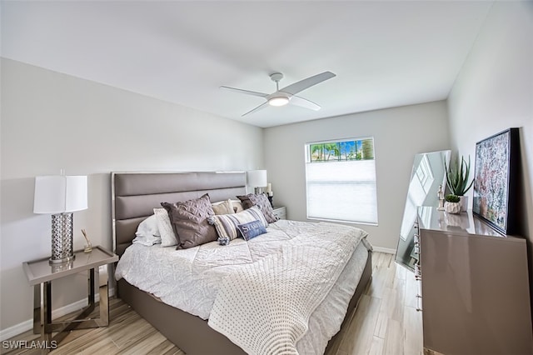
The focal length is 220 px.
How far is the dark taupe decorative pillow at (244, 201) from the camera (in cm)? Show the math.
Edge pixels: (236, 197), (251, 194)
True size ≈ 23.9 cm
Size in pixels = √((251 − 236)² + (197 − 194)²) = 15 px
Depth = focal length × true size ÷ size in pixels = 220 × 23.9 ÷ 15 = 350.5 cm
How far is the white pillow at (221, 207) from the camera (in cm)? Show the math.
Edge pixels: (213, 210), (233, 206)
True size ≈ 28.4 cm
Size in pixels = √((233 − 213)² + (210 − 206)²) = 20 px
Depth = focal length × true size ÷ size in pixels = 220 × 28.4 ÷ 20 = 312.4 cm
